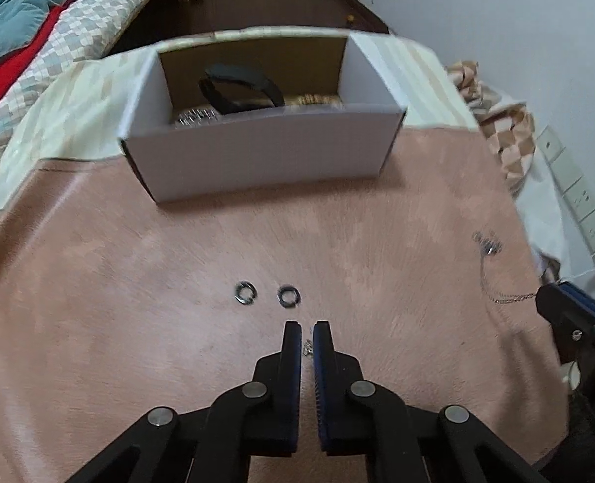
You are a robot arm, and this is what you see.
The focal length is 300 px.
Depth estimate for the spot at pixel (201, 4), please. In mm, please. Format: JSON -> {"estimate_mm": 1475}
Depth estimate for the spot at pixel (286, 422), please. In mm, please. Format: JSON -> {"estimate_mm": 64}
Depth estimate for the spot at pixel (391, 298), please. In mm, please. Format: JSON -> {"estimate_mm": 189}
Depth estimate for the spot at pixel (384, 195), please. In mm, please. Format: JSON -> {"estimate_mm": 228}
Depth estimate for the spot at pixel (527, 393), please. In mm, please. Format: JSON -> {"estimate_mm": 157}
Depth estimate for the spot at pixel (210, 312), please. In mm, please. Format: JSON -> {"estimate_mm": 178}
